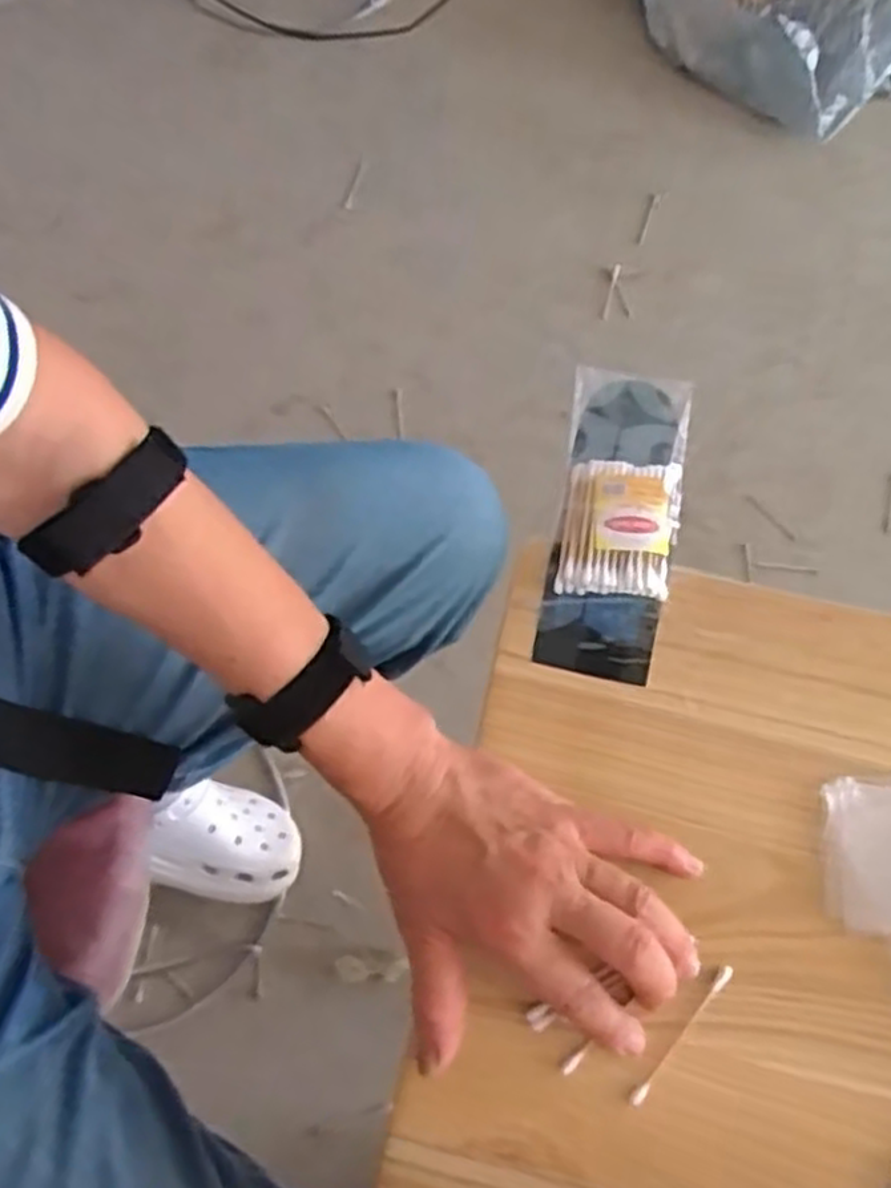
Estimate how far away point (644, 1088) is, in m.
0.417
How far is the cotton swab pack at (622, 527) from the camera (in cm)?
49.3
